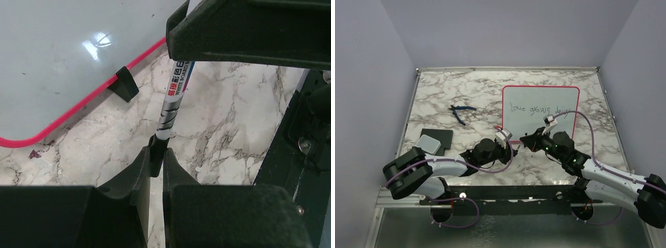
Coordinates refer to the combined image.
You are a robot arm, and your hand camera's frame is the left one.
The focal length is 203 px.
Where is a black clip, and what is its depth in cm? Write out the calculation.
Pixel: (123, 84)
Edges: (117, 78), (134, 95)
Size in the image = √((134 - 117)² + (95 - 78)²) = 24 px
Actual size ≈ 2.4 cm
Depth = focal length · actual size / size in the image = 203 · 2.4 / 24 = 20.3 cm
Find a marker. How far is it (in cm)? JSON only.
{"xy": [170, 103], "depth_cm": 12.2}
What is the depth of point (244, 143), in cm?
27.6
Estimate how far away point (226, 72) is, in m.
0.305
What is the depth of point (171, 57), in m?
0.091
